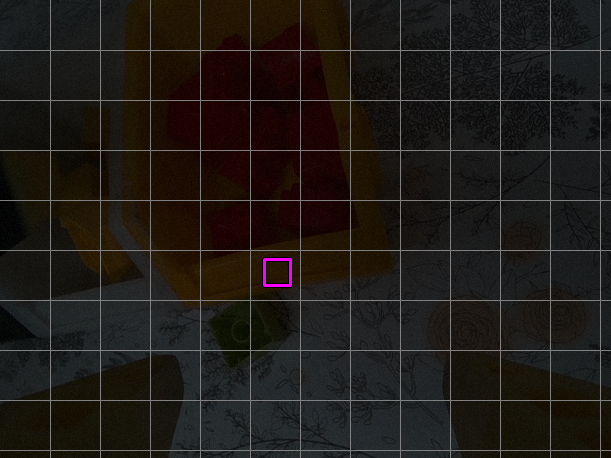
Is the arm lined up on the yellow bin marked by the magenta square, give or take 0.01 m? no
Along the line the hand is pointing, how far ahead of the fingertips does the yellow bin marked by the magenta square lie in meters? 0.10
